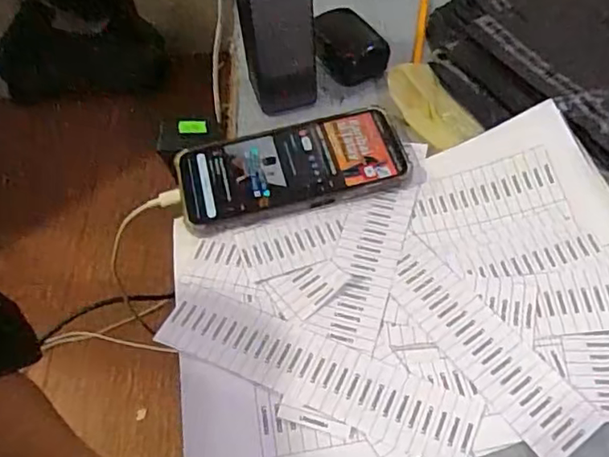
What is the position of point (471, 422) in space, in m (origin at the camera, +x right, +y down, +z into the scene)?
(0.097, 0.113, 0.334)

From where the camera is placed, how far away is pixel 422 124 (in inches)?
18.65

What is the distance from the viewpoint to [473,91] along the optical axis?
0.485m

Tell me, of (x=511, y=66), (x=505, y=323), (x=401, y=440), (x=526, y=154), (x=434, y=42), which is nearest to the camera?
(x=401, y=440)

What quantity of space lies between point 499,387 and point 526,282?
0.254ft

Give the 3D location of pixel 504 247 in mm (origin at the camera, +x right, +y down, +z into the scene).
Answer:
(139, 13, 398)

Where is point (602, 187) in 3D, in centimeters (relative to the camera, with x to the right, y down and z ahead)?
(20.9, -2.9, 39.9)

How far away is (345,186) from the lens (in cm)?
43.2

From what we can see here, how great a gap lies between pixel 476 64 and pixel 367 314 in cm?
24.7

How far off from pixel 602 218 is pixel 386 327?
0.170 meters

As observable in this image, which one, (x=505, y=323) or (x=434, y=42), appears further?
(x=434, y=42)

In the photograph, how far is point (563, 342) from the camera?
358 mm

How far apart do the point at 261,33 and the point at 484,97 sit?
0.191 metres

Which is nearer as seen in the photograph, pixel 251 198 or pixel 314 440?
pixel 314 440

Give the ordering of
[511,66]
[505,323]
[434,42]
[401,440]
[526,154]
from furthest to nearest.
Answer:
[434,42] → [511,66] → [526,154] → [505,323] → [401,440]

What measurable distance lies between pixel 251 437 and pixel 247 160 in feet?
0.684

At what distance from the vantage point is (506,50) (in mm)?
476

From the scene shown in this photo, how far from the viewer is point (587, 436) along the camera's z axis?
0.325 m

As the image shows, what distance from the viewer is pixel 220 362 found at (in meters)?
0.366

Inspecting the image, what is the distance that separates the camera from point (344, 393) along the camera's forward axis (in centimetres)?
34.7

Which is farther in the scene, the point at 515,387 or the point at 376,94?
the point at 376,94

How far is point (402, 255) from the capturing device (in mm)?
404

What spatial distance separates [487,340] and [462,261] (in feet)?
0.195
